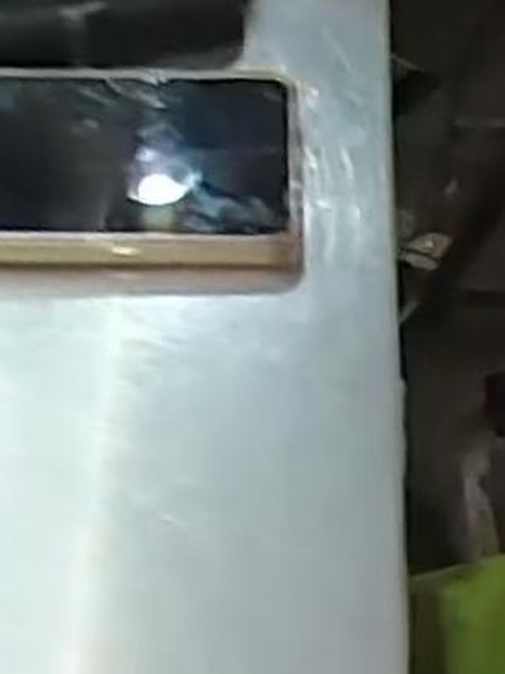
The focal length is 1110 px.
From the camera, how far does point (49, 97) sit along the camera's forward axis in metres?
0.354

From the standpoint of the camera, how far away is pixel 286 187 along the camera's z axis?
332 millimetres

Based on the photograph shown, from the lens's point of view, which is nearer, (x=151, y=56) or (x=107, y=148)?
(x=107, y=148)

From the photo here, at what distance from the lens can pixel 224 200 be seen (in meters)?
0.323

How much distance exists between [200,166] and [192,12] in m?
0.074

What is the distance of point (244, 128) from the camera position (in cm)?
34.5

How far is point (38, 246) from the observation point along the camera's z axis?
0.317 meters

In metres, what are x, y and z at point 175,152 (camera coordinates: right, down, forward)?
(-0.023, -0.054, 0.336)

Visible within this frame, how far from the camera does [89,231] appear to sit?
1.030 feet

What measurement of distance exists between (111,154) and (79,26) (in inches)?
2.41

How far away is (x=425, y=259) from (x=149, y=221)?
99.2cm

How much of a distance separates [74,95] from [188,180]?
53mm

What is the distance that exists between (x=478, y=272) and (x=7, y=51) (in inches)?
35.81

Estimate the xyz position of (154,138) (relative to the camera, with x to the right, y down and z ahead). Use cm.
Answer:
(-2.9, -5.9, 33.9)

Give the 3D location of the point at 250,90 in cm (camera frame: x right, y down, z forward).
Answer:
(0.0, -7.7, 36.0)

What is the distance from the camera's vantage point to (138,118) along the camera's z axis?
0.346 m

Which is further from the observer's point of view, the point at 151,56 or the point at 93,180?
the point at 151,56

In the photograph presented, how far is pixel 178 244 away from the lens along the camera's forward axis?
1.036 ft

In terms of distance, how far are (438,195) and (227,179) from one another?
1.044 metres

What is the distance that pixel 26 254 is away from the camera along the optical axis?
12.57 inches
